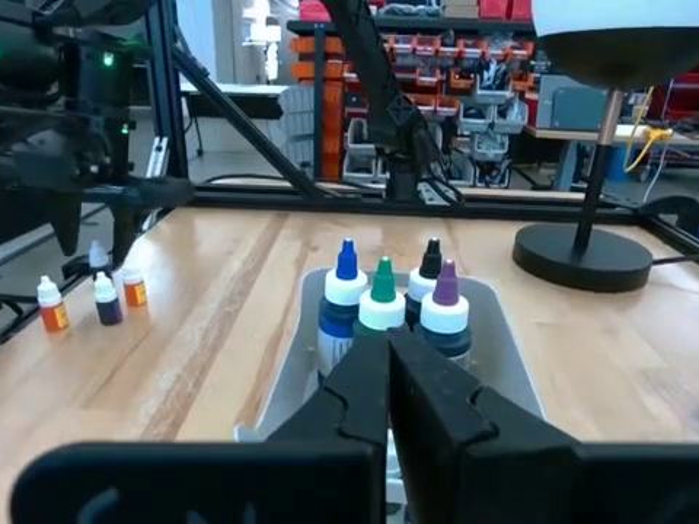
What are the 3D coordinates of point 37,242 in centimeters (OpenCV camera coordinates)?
(-177.0, -11.2, 261.9)

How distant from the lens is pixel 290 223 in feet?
2.25

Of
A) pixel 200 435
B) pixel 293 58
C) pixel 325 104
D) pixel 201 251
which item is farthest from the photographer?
pixel 293 58

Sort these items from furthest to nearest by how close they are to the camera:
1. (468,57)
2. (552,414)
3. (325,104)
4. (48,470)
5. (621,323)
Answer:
(325,104)
(468,57)
(621,323)
(552,414)
(48,470)

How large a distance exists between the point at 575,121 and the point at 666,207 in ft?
5.28

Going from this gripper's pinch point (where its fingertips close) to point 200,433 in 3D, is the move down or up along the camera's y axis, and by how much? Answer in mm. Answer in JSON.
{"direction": "down", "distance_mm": 94}

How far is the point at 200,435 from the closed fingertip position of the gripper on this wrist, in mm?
241

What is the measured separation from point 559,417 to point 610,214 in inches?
19.53

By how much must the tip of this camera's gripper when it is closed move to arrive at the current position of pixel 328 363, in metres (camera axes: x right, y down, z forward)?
(-0.023, 0.049, 0.205)

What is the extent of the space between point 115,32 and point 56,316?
0.867 feet

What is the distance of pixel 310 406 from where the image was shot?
0.07 metres

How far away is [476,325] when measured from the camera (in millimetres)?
321

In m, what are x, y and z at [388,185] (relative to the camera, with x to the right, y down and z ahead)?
(0.060, -0.119, 0.738)

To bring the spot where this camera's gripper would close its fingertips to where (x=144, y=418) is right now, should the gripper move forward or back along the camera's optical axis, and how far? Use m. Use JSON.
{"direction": "forward", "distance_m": 0.208}

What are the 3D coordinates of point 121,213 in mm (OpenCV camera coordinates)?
(-212, -45, 433)

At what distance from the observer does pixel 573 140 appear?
2.29m

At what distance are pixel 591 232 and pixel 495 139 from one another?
165.2 cm

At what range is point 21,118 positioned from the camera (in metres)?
0.37

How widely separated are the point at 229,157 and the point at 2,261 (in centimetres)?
182.1

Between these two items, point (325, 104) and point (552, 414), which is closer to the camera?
point (552, 414)

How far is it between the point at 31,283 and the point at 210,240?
2110 millimetres

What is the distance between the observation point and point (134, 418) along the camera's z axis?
31.7 centimetres

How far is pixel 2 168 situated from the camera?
382mm

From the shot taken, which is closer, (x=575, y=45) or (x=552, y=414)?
(x=552, y=414)

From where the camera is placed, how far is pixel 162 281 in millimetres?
507

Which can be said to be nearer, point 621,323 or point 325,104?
point 621,323

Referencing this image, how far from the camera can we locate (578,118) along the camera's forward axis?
211.9 cm
